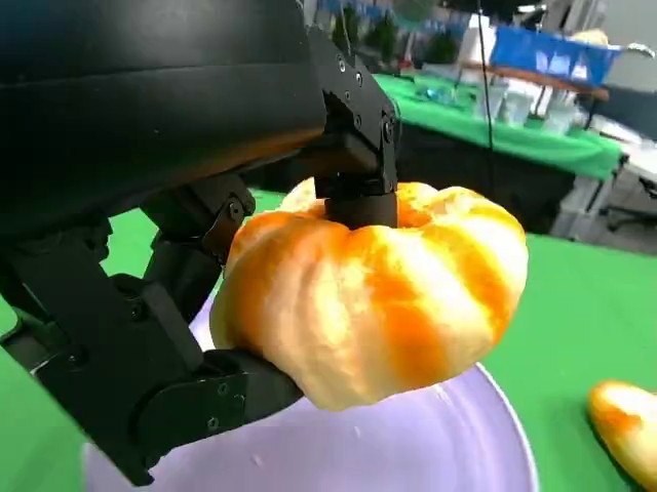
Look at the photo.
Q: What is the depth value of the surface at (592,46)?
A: roughly 77.3 cm
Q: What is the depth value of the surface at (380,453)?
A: roughly 19.3 cm
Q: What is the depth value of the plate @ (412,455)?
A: roughly 19.4 cm
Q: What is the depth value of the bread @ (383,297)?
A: roughly 10.2 cm
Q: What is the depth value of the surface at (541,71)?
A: roughly 82.6 cm
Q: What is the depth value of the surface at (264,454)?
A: roughly 18.2 cm
